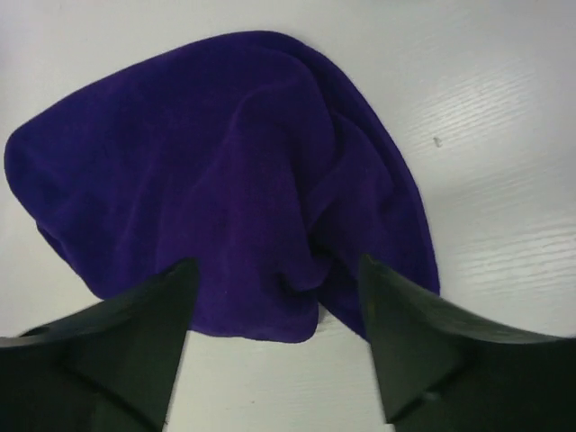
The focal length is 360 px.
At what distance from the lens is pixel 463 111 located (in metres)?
0.24

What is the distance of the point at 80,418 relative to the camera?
0.07 m

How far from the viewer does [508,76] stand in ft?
0.74

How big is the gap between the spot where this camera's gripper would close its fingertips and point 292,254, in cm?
8.0

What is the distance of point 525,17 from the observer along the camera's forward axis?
21.8 centimetres

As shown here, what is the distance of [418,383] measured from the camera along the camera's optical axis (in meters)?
0.08

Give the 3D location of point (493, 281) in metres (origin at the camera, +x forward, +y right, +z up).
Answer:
(0.240, 0.139, -0.043)

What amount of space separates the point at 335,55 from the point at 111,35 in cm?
22.2

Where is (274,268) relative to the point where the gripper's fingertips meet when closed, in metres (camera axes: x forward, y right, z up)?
(0.081, -0.004, -0.013)

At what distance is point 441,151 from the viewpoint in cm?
24.3

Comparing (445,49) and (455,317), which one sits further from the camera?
(445,49)

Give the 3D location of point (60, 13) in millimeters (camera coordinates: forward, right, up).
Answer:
(353, -230, 206)

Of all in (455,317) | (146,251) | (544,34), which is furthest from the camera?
(146,251)

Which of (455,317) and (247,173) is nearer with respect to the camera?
(455,317)

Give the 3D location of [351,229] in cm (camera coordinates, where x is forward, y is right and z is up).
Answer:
(23.9, 4.1, -0.7)

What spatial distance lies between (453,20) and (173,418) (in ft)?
1.39

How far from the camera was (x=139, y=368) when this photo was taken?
3.68 inches

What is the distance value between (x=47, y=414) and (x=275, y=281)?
17.8 cm

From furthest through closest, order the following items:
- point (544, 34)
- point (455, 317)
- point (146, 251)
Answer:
point (146, 251), point (544, 34), point (455, 317)

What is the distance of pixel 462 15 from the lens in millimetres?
230

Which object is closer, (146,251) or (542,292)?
(542,292)

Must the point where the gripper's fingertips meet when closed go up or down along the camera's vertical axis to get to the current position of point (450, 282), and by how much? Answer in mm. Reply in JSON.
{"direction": "down", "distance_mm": 26}

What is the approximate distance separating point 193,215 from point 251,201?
0.06 m

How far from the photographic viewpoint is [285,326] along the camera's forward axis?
0.26 metres

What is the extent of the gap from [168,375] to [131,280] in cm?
23.2

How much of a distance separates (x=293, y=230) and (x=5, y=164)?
330 millimetres

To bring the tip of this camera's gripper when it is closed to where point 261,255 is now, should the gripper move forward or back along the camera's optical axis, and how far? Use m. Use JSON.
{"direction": "forward", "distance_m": 0.079}
